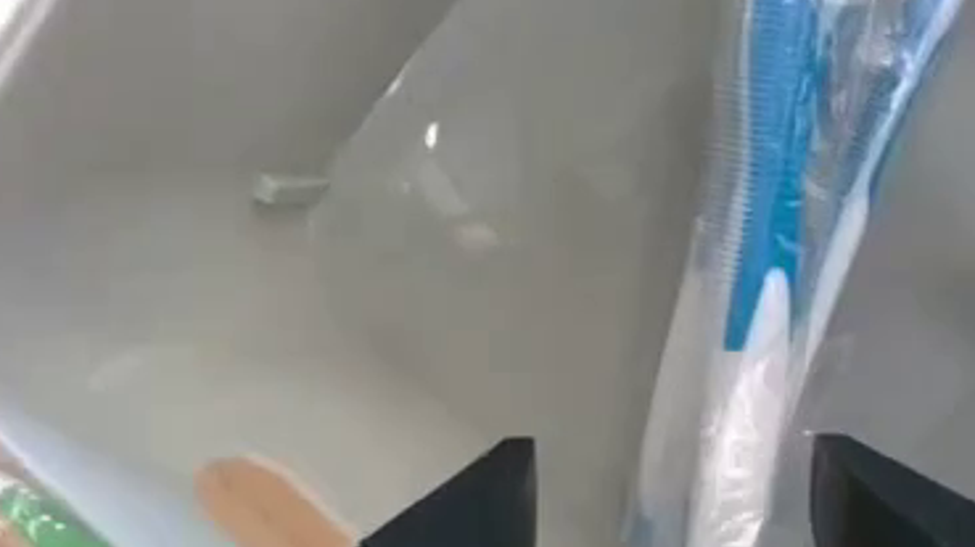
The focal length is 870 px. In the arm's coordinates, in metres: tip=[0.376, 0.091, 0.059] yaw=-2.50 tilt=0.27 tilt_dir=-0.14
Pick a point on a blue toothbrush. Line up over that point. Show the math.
Blue toothbrush: pixel (754, 291)
Where the gripper would land: (711, 428)
Offset right in the image ≈ 0.005 m
Offset up in the image ≈ 0.022 m
Image right, in the arm's axes = (cos(yaw), sin(yaw)) = (cos(-2.50), sin(-2.50)) = (-0.801, -0.598)
Image up, in the arm's axes = (-sin(yaw), cos(yaw)) = (0.598, -0.801)
Move = offset right × image right + offset up × image up = 0.005 × (-0.801, -0.598) + 0.022 × (0.598, -0.801) = (0.009, -0.021) m
Target = tip + move = (0.376, 0.091) + (0.009, -0.021) = (0.385, 0.070) m
Distance to move = √(0.009² + (-0.021)²) = 0.023 m
Lined up before the move (within 0.02 m)? 0.023 ≥ 0.02, so no
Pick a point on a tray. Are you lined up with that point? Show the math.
Tray: pixel (170, 183)
Where the gripper would land: (711, 428)
Offset right in the image ≈ -0.081 m
Offset up in the image ≈ 0.037 m
Image right, in the arm's axes = (cos(yaw), sin(yaw)) = (cos(-2.50), sin(-2.50)) = (-0.801, -0.598)
Image up, in the arm's axes = (-sin(yaw), cos(yaw)) = (0.598, -0.801)
Move = offset right × image right + offset up × image up = -0.081 × (-0.801, -0.598) + 0.037 × (0.598, -0.801) = (0.087, 0.019) m
Target = tip + move = (0.376, 0.091) + (0.087, 0.019) = (0.463, 0.110) m
Distance to move = √(0.087² + 0.019²) = 0.089 m
Lined up (within 0.02 m)? 0.089 ≥ 0.02, so no
